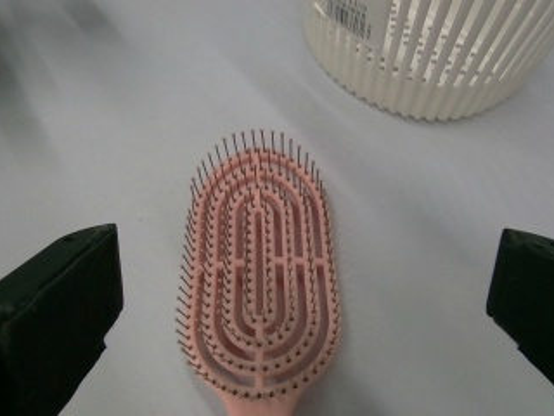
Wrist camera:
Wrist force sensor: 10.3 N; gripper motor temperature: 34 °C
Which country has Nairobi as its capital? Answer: Nairobi is the capital of Kenya.
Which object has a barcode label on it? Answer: The off-white slotted basket
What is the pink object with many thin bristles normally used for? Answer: It is used for brushing and detangling hair.
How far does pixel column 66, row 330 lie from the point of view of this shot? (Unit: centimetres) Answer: 6.6 centimeters
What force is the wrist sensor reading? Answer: The wrist force sensor reads 10.3 N.
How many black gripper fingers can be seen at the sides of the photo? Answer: Two
